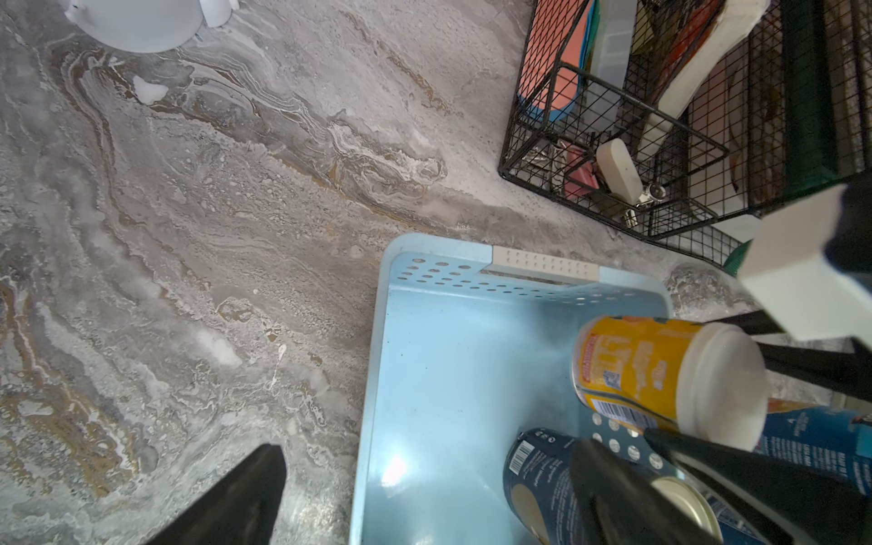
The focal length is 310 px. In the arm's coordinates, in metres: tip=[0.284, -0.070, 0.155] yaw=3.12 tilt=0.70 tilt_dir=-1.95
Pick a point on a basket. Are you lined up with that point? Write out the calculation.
Basket: at (770, 133)
Where the gripper would land if lowered straight down: (374, 386)
Offset right in the picture ≈ 0.328 m
Offset up in the picture ≈ 0.197 m
Picture right, in the arm's axes = (cos(yaw), sin(yaw)) = (cos(3.12), sin(3.12)) = (-1.000, 0.022)
Picture up, in the arm's axes = (-sin(yaw), cos(yaw)) = (-0.022, -1.000)
Move = offset right · picture right + offset up · picture up = 0.328 · (-1.000, 0.022) + 0.197 · (-0.022, -1.000) = (-0.332, -0.190) m
Target = tip + move = (0.284, -0.070) + (-0.332, -0.190) = (-0.048, -0.260) m
Length of the move = √((-0.332)² + (-0.190)²) = 0.383 m
Lined up (within 0.02 m)? 0.383 ≥ 0.02, so no
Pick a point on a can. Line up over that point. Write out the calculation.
Can: at (658, 371)
Where the gripper would land if lowered straight down: (374, 386)
Offset right in the picture ≈ 0.127 m
Offset up in the picture ≈ 0.017 m
Picture right, in the arm's axes = (cos(yaw), sin(yaw)) = (cos(3.12), sin(3.12)) = (-1.000, 0.022)
Picture up, in the arm's axes = (-sin(yaw), cos(yaw)) = (-0.022, -1.000)
Move = offset right · picture right + offset up · picture up = 0.127 · (-1.000, 0.022) + 0.017 · (-0.022, -1.000) = (-0.127, -0.014) m
Target = tip + move = (0.284, -0.070) + (-0.127, -0.014) = (0.157, -0.084) m
Length of the move = √((-0.127)² + (-0.014)²) = 0.128 m
Lined up before the move (within 0.02 m)? 0.128 ≥ 0.02, so no
